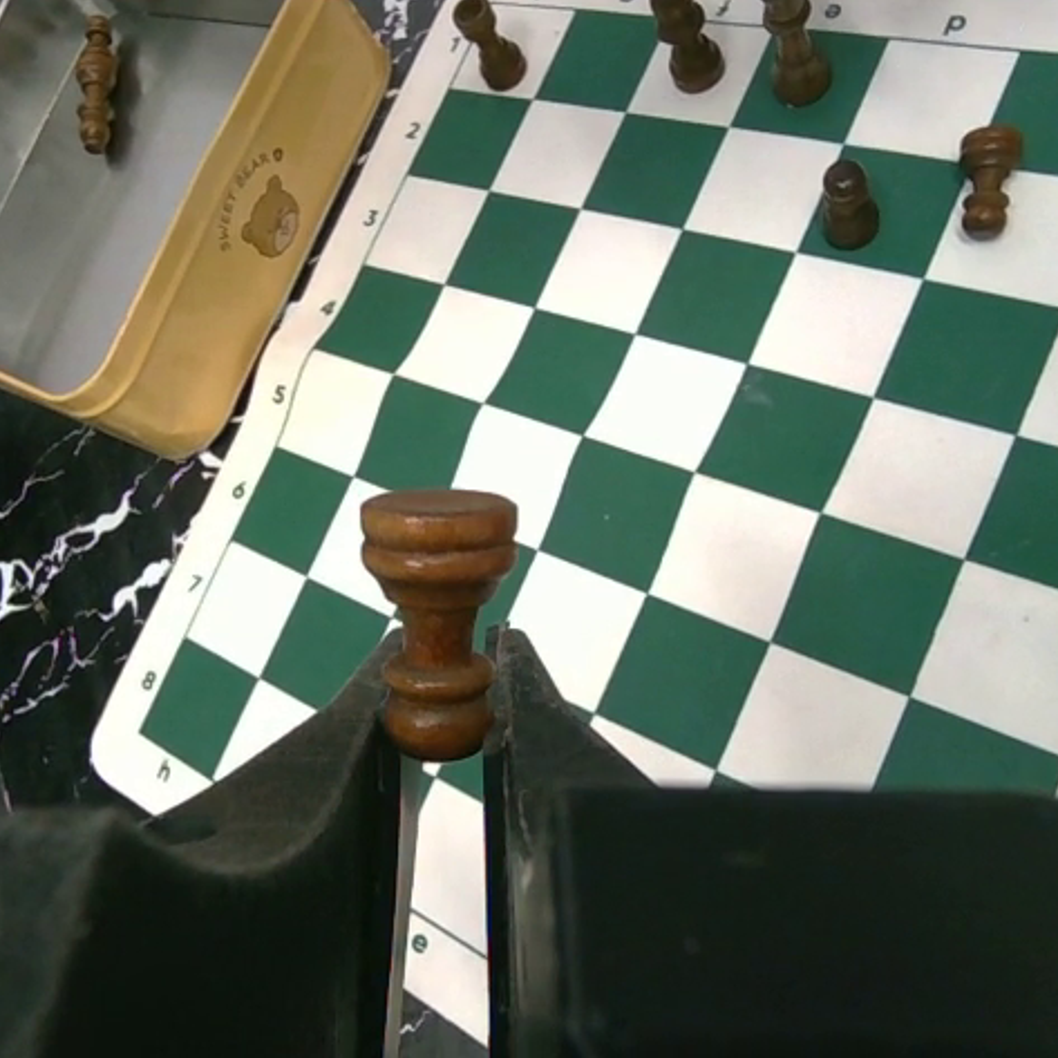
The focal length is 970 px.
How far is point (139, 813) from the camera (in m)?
0.33
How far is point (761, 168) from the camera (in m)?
0.30
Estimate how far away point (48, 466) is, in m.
0.39
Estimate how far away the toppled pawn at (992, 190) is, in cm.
25.8
